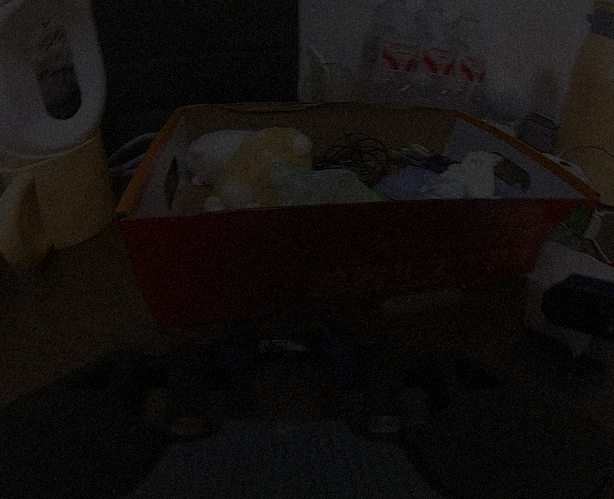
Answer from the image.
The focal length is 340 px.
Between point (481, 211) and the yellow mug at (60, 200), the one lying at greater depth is the yellow mug at (60, 200).
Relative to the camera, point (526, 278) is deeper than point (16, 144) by 5.3 cm.
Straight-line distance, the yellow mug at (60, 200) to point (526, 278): 35.2 cm.
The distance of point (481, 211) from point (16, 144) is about 30.2 cm.
